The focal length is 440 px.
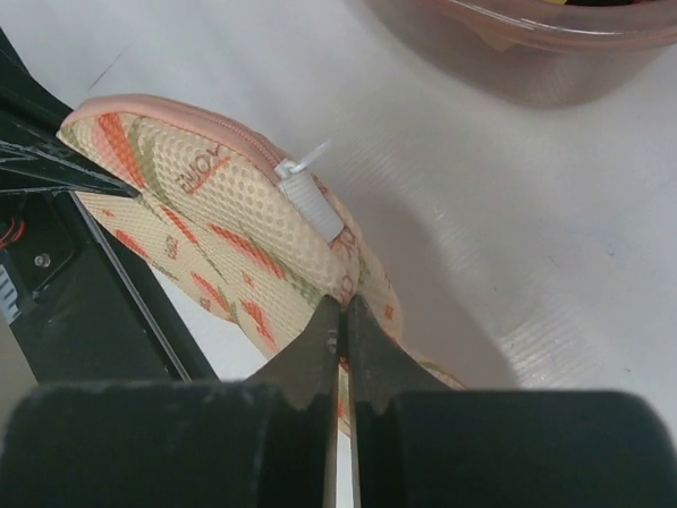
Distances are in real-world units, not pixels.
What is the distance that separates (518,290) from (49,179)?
28.3 cm

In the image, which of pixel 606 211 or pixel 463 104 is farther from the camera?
pixel 463 104

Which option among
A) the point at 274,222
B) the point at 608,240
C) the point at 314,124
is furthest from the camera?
the point at 314,124

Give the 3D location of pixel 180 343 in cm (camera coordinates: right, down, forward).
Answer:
(-13.9, 7.9, 39.3)

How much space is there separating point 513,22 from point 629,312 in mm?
216

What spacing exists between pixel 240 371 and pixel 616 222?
1.003ft

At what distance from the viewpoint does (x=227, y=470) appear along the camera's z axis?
3.0 cm

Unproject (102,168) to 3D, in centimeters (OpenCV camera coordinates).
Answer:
(-9.3, -3.4, 17.5)

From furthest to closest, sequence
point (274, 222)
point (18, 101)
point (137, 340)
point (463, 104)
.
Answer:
point (137, 340) → point (463, 104) → point (18, 101) → point (274, 222)

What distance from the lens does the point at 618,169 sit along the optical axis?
0.963 feet

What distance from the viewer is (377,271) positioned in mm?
153

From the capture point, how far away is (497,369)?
312 mm

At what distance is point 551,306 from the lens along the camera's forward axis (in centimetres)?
30.3

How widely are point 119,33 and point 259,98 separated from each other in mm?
169

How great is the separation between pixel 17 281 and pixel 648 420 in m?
0.533

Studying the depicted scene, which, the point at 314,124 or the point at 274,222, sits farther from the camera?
the point at 314,124

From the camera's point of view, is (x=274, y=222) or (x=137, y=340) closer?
(x=274, y=222)

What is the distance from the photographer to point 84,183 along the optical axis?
7.35 inches

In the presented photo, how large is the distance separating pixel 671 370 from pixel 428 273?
16.9 centimetres

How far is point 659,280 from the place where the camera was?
284 mm

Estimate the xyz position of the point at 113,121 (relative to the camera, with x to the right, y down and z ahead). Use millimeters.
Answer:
(-75, -44, 149)

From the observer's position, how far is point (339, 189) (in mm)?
351

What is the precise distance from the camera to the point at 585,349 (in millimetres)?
295
